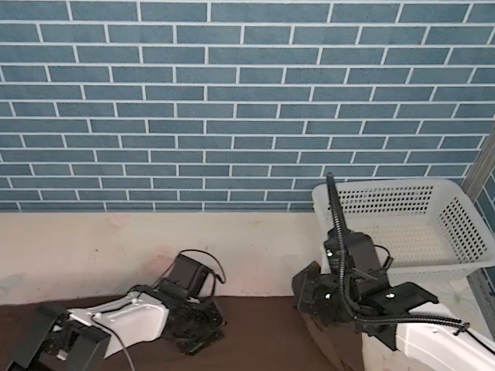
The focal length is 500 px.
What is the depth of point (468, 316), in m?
1.059
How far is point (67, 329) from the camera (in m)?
0.581
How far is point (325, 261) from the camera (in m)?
0.694
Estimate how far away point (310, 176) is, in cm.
119.0
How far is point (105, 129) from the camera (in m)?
1.084
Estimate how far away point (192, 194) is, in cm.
123.2
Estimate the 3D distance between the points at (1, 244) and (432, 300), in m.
0.960
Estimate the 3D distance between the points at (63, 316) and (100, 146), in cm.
62.9
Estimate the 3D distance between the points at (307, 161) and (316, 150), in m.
0.034
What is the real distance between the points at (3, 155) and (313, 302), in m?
0.780
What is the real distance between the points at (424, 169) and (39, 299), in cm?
92.8
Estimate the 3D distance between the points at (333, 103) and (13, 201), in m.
0.792
